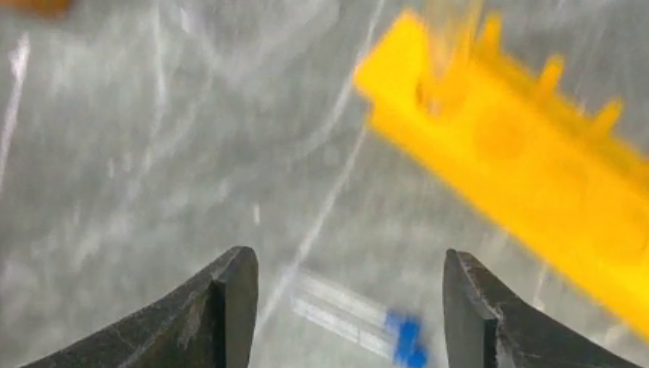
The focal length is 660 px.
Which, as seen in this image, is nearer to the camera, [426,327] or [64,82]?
[426,327]

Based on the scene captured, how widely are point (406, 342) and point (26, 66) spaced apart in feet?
0.929

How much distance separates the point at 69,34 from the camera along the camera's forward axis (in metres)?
0.415

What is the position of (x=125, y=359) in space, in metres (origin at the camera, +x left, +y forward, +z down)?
(0.025, 0.086, 0.022)

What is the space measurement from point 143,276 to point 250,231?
67 mm

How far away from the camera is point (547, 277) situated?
0.351 meters

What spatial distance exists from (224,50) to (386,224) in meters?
0.141

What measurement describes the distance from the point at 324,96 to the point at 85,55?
150 millimetres

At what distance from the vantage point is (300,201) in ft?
1.243

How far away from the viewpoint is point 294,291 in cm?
37.3

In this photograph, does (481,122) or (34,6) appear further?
(34,6)

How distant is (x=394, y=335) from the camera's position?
361 millimetres

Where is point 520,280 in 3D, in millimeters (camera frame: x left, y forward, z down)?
(-107, 353, 53)

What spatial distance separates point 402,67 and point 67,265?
237 millimetres

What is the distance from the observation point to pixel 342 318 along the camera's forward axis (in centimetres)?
36.7

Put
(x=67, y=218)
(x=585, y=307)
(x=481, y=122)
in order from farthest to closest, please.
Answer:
1. (x=67, y=218)
2. (x=585, y=307)
3. (x=481, y=122)

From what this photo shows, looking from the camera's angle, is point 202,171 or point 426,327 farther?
point 202,171

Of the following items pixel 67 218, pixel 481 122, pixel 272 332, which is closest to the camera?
pixel 481 122

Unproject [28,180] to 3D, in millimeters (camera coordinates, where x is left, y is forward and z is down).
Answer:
(177, 408, -2)

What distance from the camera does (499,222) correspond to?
1.143 ft

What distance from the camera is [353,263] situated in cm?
37.0

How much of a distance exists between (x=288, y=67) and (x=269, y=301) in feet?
0.444

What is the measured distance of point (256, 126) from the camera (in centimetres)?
38.8
